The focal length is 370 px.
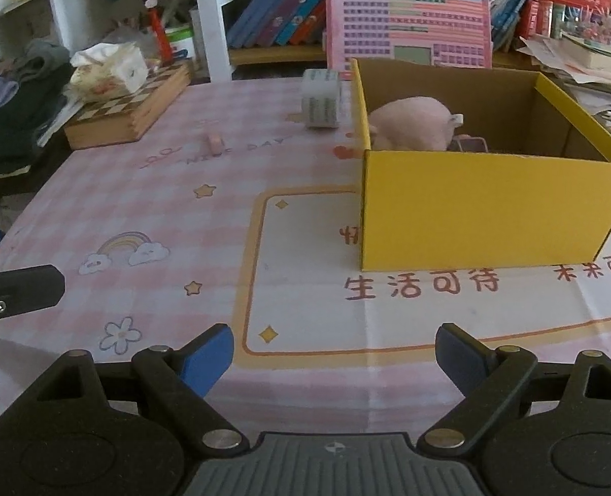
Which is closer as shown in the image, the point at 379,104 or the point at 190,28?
the point at 379,104

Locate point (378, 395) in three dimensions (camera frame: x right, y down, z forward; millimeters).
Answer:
(49, 103, 246)

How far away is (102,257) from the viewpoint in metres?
0.358

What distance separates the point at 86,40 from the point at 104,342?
88.3 cm

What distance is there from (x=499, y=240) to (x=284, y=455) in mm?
284

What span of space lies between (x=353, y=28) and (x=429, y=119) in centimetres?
36.6

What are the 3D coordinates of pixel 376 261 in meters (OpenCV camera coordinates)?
(0.058, 0.012, 0.311)

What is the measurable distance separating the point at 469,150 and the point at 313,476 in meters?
0.402

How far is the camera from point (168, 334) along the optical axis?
11.33 inches

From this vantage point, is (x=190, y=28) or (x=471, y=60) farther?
(x=190, y=28)

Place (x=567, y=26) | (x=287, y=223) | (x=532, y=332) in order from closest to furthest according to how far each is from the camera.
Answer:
(x=532, y=332) → (x=287, y=223) → (x=567, y=26)

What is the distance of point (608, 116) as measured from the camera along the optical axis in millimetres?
462

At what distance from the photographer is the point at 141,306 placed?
12.21 inches

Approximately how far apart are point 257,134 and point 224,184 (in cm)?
12.3

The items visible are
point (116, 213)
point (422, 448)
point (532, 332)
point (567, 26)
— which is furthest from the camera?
point (567, 26)

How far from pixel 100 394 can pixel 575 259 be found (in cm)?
37.9

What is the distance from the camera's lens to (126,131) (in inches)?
20.67

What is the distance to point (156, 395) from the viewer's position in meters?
0.069

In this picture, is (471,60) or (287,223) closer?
(287,223)

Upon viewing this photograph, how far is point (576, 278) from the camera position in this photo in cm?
29.0

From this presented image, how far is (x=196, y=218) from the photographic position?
390 millimetres

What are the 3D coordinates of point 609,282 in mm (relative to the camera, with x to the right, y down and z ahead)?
(294, 36, 280)

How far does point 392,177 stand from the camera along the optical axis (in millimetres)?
248
